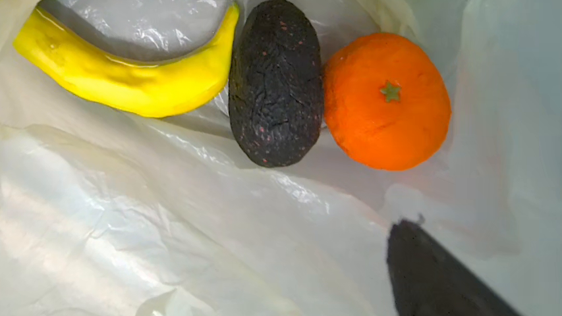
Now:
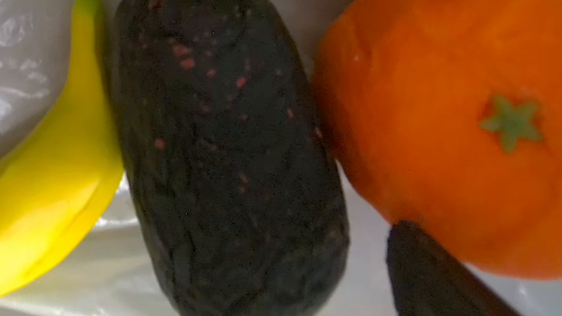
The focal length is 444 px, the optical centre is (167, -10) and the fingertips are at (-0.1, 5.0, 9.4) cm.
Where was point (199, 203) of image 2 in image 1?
[273, 79]
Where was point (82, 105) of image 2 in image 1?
[221, 47]
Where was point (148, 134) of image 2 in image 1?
[259, 51]
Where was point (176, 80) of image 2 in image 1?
[278, 32]
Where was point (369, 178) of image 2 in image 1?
[335, 103]
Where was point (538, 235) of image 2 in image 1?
[389, 130]
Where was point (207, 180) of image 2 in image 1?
[279, 72]
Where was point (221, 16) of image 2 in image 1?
[297, 19]
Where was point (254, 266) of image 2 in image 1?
[286, 110]
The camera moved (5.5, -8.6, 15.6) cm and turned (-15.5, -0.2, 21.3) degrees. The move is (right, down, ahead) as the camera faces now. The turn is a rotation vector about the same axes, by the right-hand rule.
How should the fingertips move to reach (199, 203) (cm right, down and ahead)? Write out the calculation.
In image 1: (273, 79)
Lens distortion: small
With the camera's turn undone = (273, 79) rotated by (15.5, 0.2, -21.3) degrees = (277, -84)
Shift in y = -84 - 203 = -287 px
Pixels from centre = -84 - (-10) = -74 px
Depth = (focal length × move down - pixels from centre × move ahead) / shift = (444 × (-8.6) - (-74) × 15.6) / (-287) = (-3818.4 - (-1154.4)) / (-287) = -2664 / (-287) = 9.3 cm
Right of the camera ≈ 0.7 cm
Down from the camera ≈ 4.2 cm
Offset = (right, down, depth) - fingertips = (0.7, 4.2, 9.3) - (-0.1, 5.0, 9.4) = (0.8, -0.8, -0.1) cm
Is that point where the fingertips would close? yes
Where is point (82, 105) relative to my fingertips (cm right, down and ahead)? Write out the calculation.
In image 1: (221, 47)
Lens distortion: small
With the camera's turn undone = (221, 47) rotated by (15.5, 0.2, -21.3) degrees = (218, -95)
Shift in y = -95 - 105 = -200 px
Pixels from centre = -95 - (-10) = -85 px
Depth = (focal length × move down - pixels from centre × move ahead) / shift = (444 × (-8.6) - (-85) × 15.6) / (-200) = (-3818.4 - (-1326)) / (-200) = -2492.4 / (-200) = 12.5 cm
Right of the camera ≈ -2.4 cm
Down from the camera ≈ 3.0 cm
Offset = (right, down, depth) - fingertips = (-2.4, 3.0, 12.5) - (-0.1, 5.0, 9.4) = (-2.3, -2.0, 3.1) cm
Is that point where the fingertips would close? no
